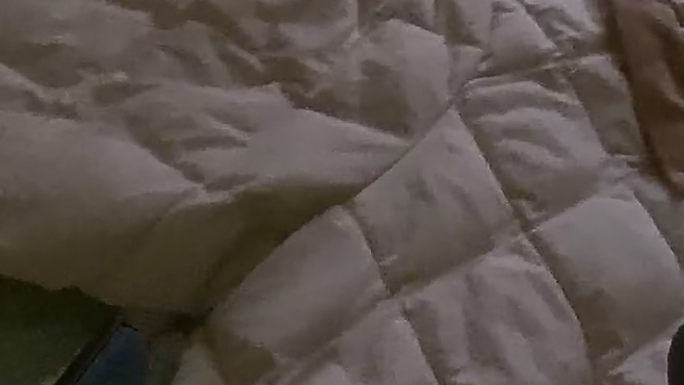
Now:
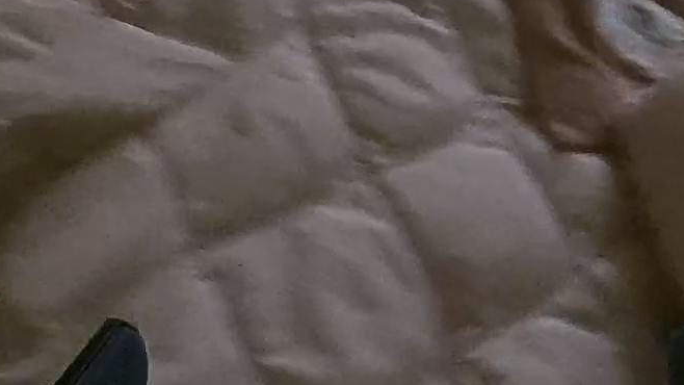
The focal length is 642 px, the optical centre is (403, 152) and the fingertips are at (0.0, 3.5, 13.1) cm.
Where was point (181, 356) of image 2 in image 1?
[387, 378]
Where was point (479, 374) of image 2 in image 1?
out of view
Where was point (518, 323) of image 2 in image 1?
[650, 344]
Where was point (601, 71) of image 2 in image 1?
out of view
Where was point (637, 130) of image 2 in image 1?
out of view
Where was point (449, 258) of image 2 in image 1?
[591, 292]
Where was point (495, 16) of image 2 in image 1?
[614, 85]
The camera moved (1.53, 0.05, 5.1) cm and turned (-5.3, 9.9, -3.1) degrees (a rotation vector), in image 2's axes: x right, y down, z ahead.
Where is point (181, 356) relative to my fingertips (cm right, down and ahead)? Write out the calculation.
In image 1: (387, 378)
Lens distortion: too large to triangulate
Depth by eye: about 16.4 cm
Right of the camera: about -6.1 cm
Down from the camera: about 5.6 cm
Offset = (right, down, depth) - fingertips = (-6.1, 5.6, 16.4) - (0.0, 3.5, 13.1) = (-6.1, 2.1, 3.3) cm
Is that point where the fingertips would close? no
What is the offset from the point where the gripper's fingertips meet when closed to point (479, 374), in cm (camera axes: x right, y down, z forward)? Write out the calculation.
In image 1: out of view, so can't triangulate
Depth by eye: about 21.1 cm
Right of the camera: about 2.6 cm
Down from the camera: about 7.6 cm
Offset = (right, down, depth) - fingertips = (2.6, 7.6, 21.1) - (0.0, 3.5, 13.1) = (2.6, 4.1, 8.0) cm
Is that point where the fingertips would close? no
